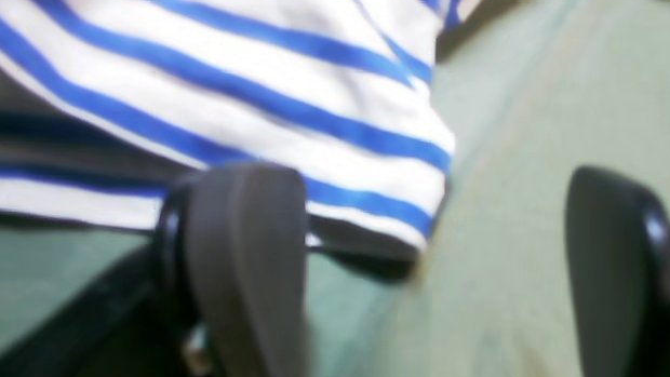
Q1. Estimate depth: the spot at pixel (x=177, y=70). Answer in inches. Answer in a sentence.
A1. It's roughly 6.5 inches from the lens.

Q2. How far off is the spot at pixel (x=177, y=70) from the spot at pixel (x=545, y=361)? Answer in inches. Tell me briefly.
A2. Best guess: 4.8 inches.

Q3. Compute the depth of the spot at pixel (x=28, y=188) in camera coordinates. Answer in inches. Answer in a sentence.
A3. The depth is 6.5 inches.

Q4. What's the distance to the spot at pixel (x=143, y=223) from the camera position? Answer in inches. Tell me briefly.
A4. About 6.5 inches from the camera.

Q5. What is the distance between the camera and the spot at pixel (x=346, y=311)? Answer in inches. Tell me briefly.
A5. Maybe 6.1 inches.

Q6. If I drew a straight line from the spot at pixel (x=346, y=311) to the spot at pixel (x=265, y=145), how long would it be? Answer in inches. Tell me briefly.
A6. ~1.9 inches

